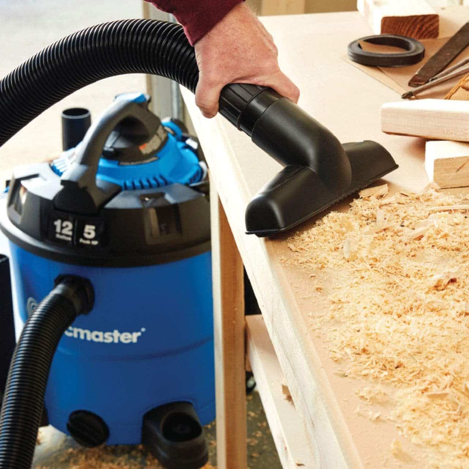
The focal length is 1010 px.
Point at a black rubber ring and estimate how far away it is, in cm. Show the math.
Position in the image: (387, 59)
Edge pixels: (346, 51), (424, 50)
Span in the image = √((424 − 346)² + (51 − 50)²) = 78 px
Real span ≈ 11.2 cm
Distance = focal length × real span ÷ span in the image = 1010 × 11.2 ÷ 78 = 145.0 cm
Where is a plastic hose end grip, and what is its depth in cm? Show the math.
Position in the image: (76, 292)
Edge pixels: (58, 276), (93, 306)
Span in the image = √((93 − 58)² + (306 − 276)²) = 46 px
Real span ≈ 7.4 cm
Distance = focal length × real span ÷ span in the image = 1010 × 7.4 ÷ 46 = 162.5 cm
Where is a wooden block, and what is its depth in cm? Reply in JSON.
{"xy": [452, 119], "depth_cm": 118.7}
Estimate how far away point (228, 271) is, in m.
1.51
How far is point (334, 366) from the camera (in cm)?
93.1
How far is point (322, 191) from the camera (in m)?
1.10
